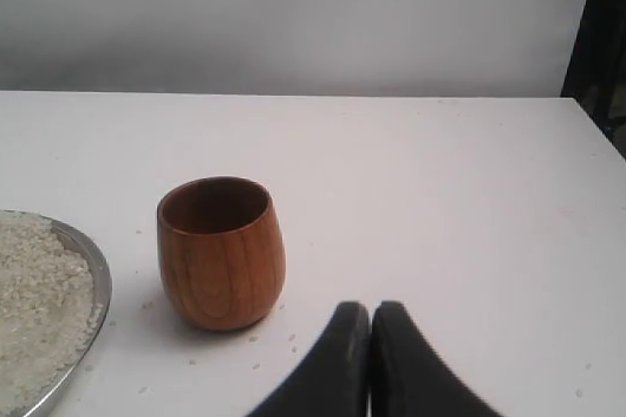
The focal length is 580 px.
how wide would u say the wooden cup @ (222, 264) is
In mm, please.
Around 72 millimetres.

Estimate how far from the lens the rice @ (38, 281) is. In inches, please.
Around 14.5 inches.

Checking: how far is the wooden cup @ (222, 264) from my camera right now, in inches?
Around 13.1 inches.

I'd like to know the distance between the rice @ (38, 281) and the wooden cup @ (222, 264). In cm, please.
Around 13.0 centimetres.

